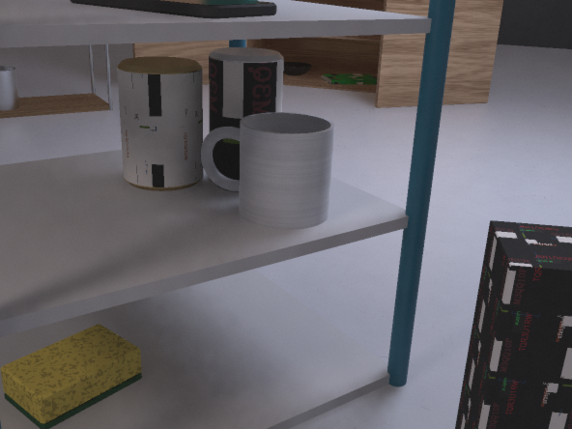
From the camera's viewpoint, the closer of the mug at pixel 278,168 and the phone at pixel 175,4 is the phone.
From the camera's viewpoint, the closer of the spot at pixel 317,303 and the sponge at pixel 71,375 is the sponge at pixel 71,375.
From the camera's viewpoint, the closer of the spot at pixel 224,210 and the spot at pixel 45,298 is the spot at pixel 45,298.
